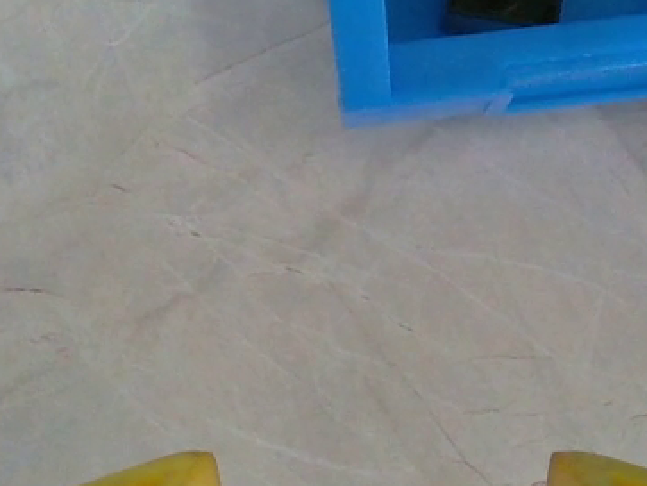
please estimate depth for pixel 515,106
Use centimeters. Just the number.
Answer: 19.3
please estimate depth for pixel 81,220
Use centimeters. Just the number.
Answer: 22.3
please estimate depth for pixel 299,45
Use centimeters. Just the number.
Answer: 21.9
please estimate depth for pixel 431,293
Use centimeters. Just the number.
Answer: 21.8
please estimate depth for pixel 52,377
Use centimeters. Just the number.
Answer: 22.4
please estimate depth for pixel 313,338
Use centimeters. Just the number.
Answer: 22.0
